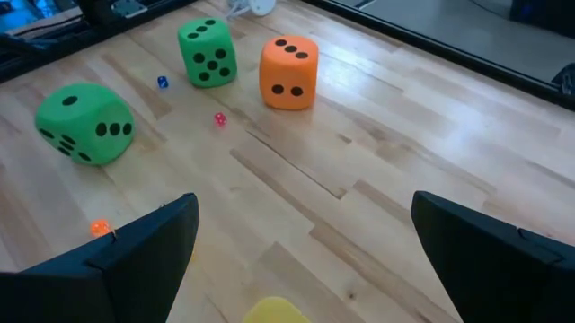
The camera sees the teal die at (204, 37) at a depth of 43 cm.
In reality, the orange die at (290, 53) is 8 cm wide.
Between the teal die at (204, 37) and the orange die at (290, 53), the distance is 14 cm.
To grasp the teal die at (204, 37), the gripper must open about 8 cm.
